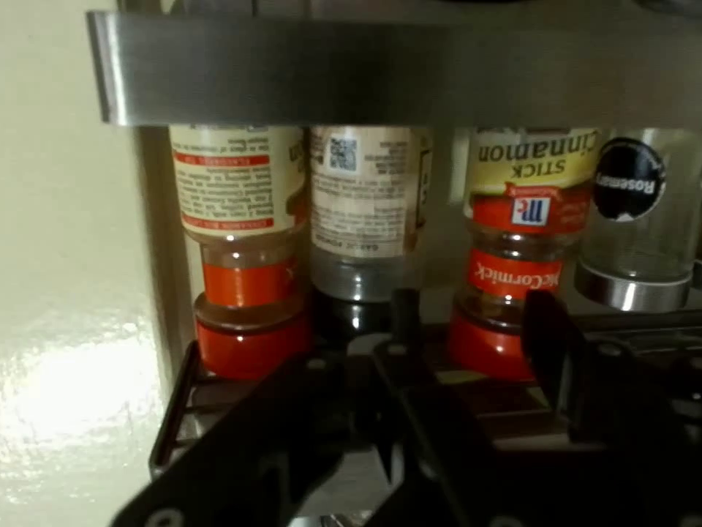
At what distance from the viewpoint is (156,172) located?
0.660ft

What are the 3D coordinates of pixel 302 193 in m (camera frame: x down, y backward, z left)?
(-0.025, -0.189, 0.017)

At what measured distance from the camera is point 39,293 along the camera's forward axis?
20.9 cm

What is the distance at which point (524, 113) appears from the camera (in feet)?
0.451

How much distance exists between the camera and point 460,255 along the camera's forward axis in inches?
9.58

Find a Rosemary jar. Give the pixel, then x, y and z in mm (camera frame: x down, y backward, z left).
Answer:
(638, 211), at (-19, -195, -107)

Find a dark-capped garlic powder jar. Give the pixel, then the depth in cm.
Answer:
(368,211), 17.9 cm

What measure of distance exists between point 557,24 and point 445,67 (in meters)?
0.102

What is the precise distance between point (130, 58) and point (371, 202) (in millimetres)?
83

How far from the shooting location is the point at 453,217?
0.236 meters

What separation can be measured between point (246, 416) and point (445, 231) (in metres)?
0.156

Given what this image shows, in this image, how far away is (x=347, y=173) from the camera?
6.92 inches

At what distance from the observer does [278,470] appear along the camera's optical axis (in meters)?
0.098

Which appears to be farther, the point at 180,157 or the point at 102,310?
the point at 102,310

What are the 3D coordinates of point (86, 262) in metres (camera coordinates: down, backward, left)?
(0.000, -0.206, 0.099)

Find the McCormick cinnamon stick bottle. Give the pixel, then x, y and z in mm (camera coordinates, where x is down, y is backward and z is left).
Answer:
(514, 211), at (-17, -177, -54)

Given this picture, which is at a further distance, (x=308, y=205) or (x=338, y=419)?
(x=308, y=205)

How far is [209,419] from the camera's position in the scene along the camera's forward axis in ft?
0.662

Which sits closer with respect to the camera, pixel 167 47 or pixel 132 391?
pixel 167 47

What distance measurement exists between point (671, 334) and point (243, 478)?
0.822 feet
